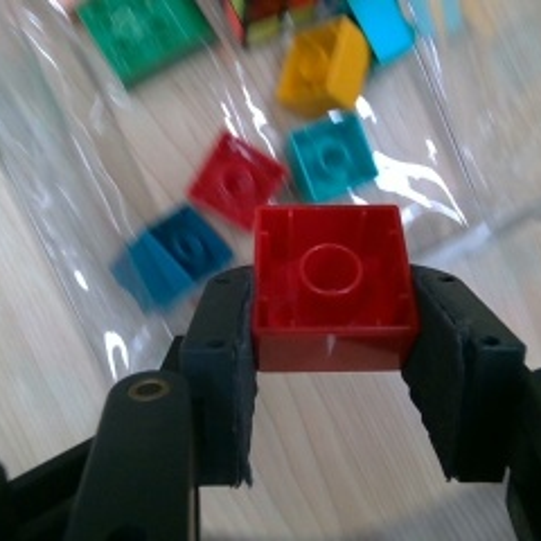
Suppose something hits the red block at (x=359, y=316) on the side next to the blue brick at (x=179, y=253). Does the red block at (x=359, y=316) move right or left in the image?
right

If this were one lens of a stereo pair, which would show the smaller disparity between left and right images: the red block at (x=359, y=316) or the blue brick at (x=179, y=253)?
the blue brick

Someone sharing the camera's viewpoint is told to glance toward the blue brick at (x=179, y=253). With 12 o'clock straight ahead, should they glance nearer 9 o'clock or 3 o'clock?
9 o'clock

